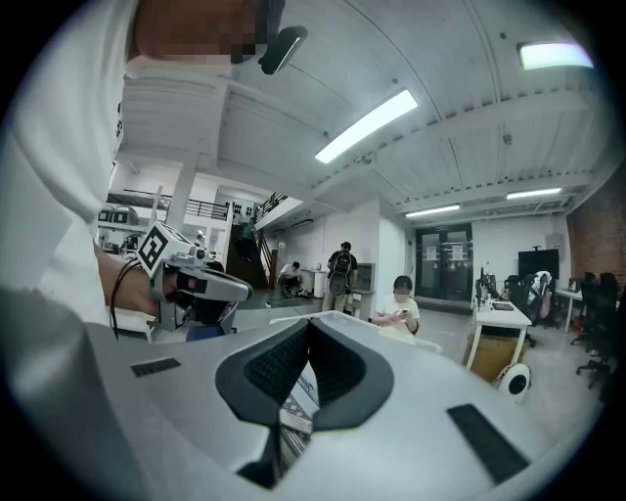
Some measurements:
**Could you check if pixel (387, 306) is closer to the camera than 2 m? Yes or no?**
yes

**Estimate how far pixel (304, 306) lies from pixel (440, 208) in the physical scene.**
About 3.48 m, straight-line.

**At what distance from the camera does pixel (440, 208) appear?**
It's about 2.32 m away.

**How far does the camera sit from pixel (288, 300)?**
The depth is 3.37 m.

**Give me the direct distance from pixel (410, 261) to pixel (348, 304).**
Roughly 2.64 m.

**Which one's further back, pixel (410, 261) or pixel (304, 306)?**
I think pixel (410, 261).

**Looking at this photo, what's the depth of pixel (348, 304)?**
3.14 m.

